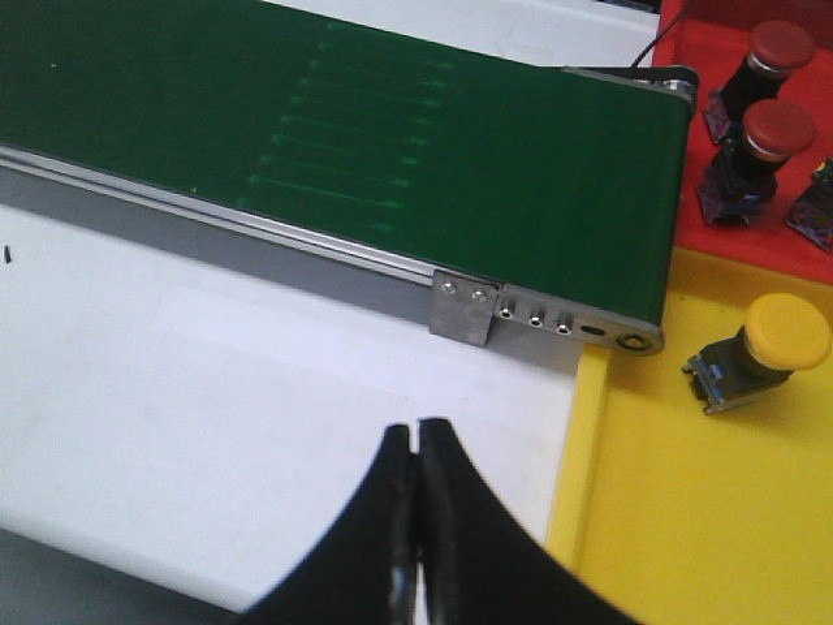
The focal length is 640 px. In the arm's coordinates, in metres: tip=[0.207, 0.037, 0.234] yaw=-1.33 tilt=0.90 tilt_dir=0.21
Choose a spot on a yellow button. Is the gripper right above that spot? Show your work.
Yellow button: pixel (788, 331)
Where the gripper would land: (411, 604)
Offset right in the image ≈ 0.170 m
Offset up in the image ≈ 0.102 m
Image right, in the arm's axes = (cos(yaw), sin(yaw)) = (cos(-1.33), sin(-1.33)) = (0.238, -0.971)
Image up, in the arm's axes = (-sin(yaw), cos(yaw)) = (0.971, 0.238)
Move = offset right * image right + offset up * image up = 0.170 * (0.238, -0.971) + 0.102 * (0.971, 0.238) = (0.140, -0.141) m
Target = tip + move = (0.207, 0.037) + (0.140, -0.141) = (0.347, -0.104) m
Distance to move = sqrt(0.140^2 + (-0.141)^2) = 0.199 m
Lined up (within 0.02 m)? 0.199 >= 0.02, so no
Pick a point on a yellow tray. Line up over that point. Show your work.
Yellow tray: pixel (693, 517)
Where the gripper would land: (411, 604)
Offset right in the image ≈ 0.143 m
Offset up in the image ≈ 0.038 m
Image right, in the arm's axes = (cos(yaw), sin(yaw)) = (cos(-1.33), sin(-1.33)) = (0.238, -0.971)
Image up, in the arm's axes = (-sin(yaw), cos(yaw)) = (0.971, 0.238)
Move = offset right * image right + offset up * image up = 0.143 * (0.238, -0.971) + 0.038 * (0.971, 0.238) = (0.071, -0.130) m
Target = tip + move = (0.207, 0.037) + (0.071, -0.130) = (0.278, -0.093) m
Distance to move = sqrt(0.071^2 + (-0.130)^2) = 0.148 m
Lined up before moving (within 0.02 m)? 0.148 >= 0.02, so no
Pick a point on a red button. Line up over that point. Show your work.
Red button: pixel (782, 44)
Where the gripper would land: (411, 604)
Offset right in the image ≈ 0.221 m
Offset up in the image ≈ 0.290 m
Image right, in the arm's axes = (cos(yaw), sin(yaw)) = (cos(-1.33), sin(-1.33)) = (0.238, -0.971)
Image up, in the arm's axes = (-sin(yaw), cos(yaw)) = (0.971, 0.238)
Move = offset right * image right + offset up * image up = 0.221 * (0.238, -0.971) + 0.290 * (0.971, 0.238) = (0.334, -0.146) m
Target = tip + move = (0.207, 0.037) + (0.334, -0.146) = (0.541, -0.109) m
Distance to move = sqrt(0.334^2 + (-0.146)^2) = 0.365 m
Lined up before moving (within 0.02 m)? 0.365 >= 0.02, so no
